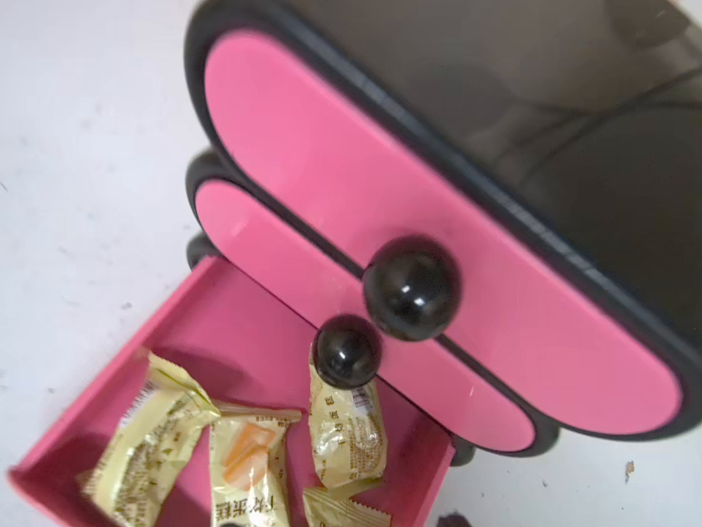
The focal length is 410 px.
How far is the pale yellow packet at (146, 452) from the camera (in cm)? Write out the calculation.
True size ≈ 3.7 cm
Opposite edges: (113, 436), (181, 470)
Size in the image = √((181 − 113)² + (470 − 436)²) = 76 px
Distance = focal length × true size ÷ size in the image = 410 × 3.7 ÷ 76 = 20.0 cm
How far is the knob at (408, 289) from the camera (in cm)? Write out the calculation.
True size ≈ 2.8 cm
Opposite edges: (365, 298), (459, 280)
Size in the image = √((459 − 365)² + (298 − 280)²) = 96 px
Distance = focal length × true size ÷ size in the image = 410 × 2.8 ÷ 96 = 12.0 cm
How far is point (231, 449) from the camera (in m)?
0.209
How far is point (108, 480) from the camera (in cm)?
17.9
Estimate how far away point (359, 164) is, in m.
0.117
